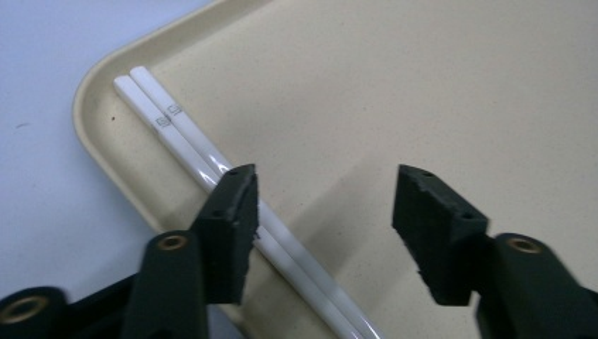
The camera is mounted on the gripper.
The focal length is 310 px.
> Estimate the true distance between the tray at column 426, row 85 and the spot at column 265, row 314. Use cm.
Somewhere around 14.2 cm.
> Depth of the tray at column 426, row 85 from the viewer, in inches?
Somewhere near 6.7 in.
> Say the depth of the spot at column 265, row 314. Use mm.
It's roughly 110 mm from the lens.
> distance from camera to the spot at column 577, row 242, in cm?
Looks like 14.2 cm.
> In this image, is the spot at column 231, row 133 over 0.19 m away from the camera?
No
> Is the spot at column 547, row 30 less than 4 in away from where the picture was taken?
No
